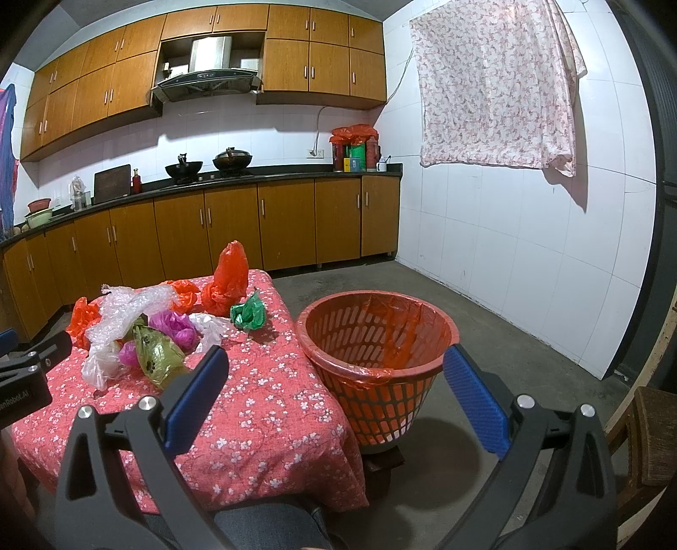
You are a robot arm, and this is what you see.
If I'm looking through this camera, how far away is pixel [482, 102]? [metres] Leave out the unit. 1.152
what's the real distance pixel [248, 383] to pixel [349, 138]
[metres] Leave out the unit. 2.220
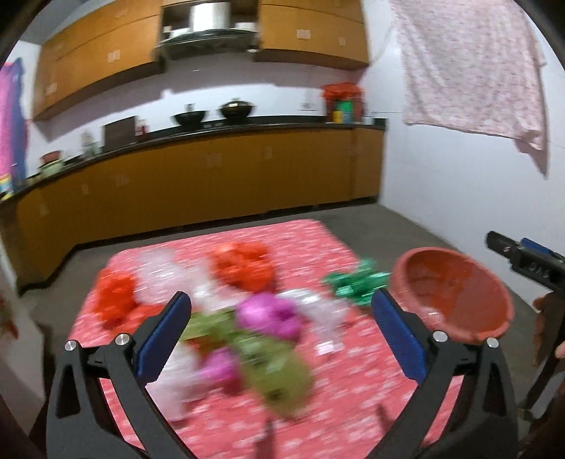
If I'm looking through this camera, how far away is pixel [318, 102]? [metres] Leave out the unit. 1.980
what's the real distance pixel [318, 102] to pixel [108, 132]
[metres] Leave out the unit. 2.164
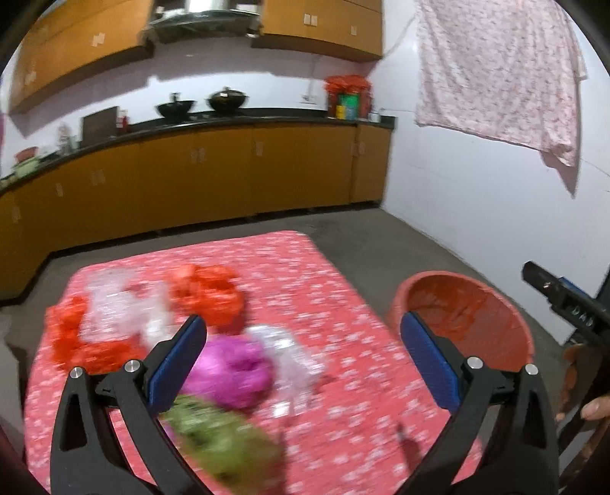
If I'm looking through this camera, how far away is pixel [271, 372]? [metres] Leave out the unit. 0.208
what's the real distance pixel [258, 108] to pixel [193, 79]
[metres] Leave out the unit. 0.641
